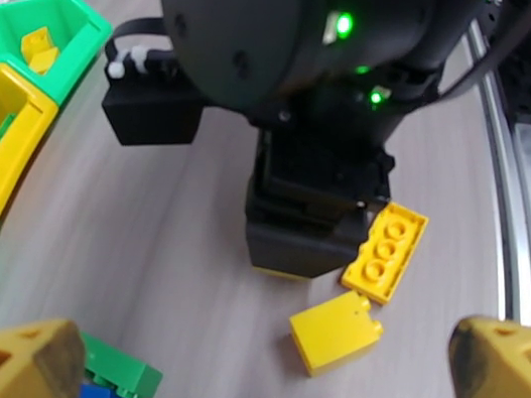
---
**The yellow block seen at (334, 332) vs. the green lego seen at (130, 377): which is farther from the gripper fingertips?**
The green lego

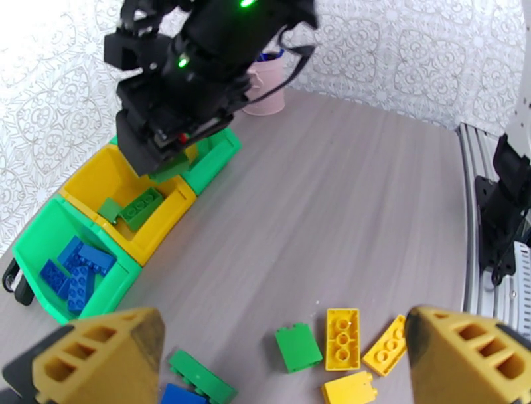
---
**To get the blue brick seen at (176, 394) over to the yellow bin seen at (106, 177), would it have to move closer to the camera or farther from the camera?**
Farther

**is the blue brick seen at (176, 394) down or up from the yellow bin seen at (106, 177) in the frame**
Down

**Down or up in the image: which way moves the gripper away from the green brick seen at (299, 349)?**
Up

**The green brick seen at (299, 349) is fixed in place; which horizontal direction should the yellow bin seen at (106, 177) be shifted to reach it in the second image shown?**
Right

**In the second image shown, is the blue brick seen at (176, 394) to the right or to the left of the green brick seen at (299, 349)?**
Left

